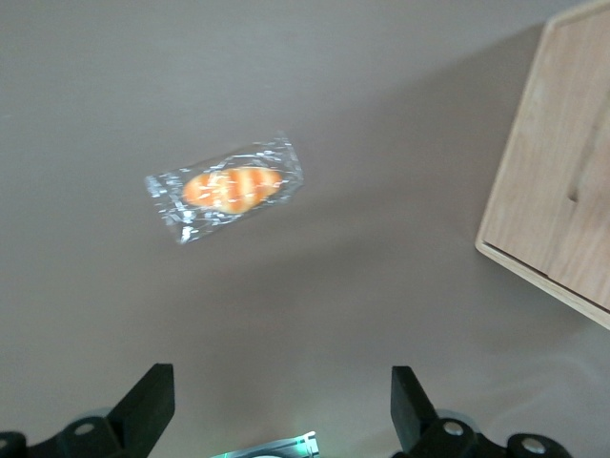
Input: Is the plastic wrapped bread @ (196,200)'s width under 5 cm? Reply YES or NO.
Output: NO
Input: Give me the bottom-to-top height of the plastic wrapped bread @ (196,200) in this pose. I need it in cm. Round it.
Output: 3 cm
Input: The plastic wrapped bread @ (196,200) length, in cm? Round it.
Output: 20 cm
